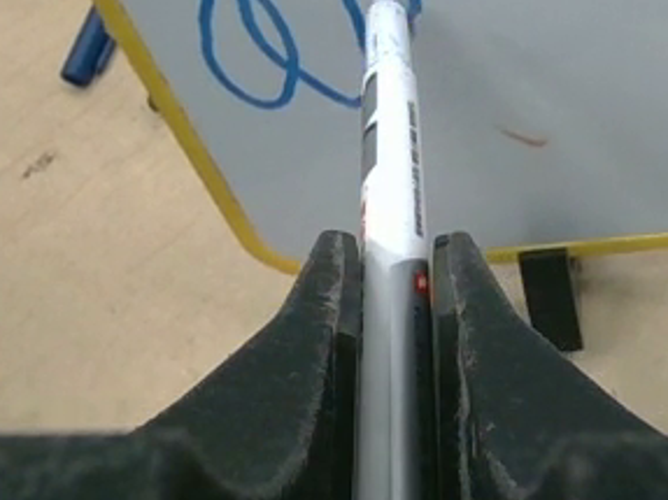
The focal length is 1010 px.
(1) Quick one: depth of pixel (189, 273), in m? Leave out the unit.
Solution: 0.341
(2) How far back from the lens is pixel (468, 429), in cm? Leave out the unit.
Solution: 8.7
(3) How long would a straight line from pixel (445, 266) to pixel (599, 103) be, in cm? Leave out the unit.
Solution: 11.1
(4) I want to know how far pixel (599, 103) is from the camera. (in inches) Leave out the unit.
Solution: 8.9
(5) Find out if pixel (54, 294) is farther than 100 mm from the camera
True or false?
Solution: true
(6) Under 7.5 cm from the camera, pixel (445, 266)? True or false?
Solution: false
